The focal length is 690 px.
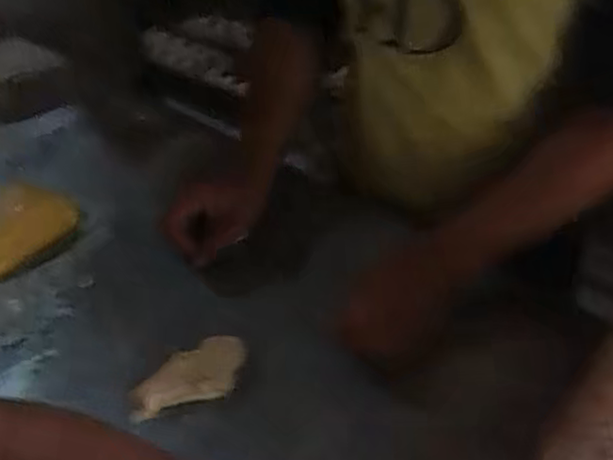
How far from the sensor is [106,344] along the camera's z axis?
697 mm

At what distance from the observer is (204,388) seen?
63.4 centimetres

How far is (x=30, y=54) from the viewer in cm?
141.4

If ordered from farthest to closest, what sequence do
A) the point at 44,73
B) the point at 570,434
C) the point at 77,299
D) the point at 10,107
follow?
the point at 44,73, the point at 10,107, the point at 77,299, the point at 570,434

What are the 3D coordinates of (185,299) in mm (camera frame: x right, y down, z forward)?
(-124, 71, 713)

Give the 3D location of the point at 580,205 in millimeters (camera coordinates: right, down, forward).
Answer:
(290, -25, 735)

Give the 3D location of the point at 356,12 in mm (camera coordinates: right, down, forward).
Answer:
(59, -255, 817)

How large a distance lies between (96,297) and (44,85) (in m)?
0.707

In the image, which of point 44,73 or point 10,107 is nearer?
point 10,107

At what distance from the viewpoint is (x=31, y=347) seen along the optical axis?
712mm

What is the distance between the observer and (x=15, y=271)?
2.613 ft

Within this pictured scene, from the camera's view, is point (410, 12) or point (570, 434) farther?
point (410, 12)

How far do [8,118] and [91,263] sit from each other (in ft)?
1.890

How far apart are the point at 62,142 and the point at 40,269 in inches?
13.58

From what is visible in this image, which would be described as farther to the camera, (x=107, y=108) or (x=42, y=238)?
(x=107, y=108)

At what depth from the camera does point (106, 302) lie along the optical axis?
0.721m

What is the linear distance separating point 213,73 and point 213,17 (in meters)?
0.219

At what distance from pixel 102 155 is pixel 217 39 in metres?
1.713

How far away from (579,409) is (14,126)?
1000 millimetres

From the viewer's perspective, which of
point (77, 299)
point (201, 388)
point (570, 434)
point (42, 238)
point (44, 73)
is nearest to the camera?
point (570, 434)

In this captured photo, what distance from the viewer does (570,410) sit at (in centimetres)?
49.4

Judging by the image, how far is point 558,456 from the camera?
0.464 m

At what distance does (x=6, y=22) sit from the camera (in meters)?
1.448
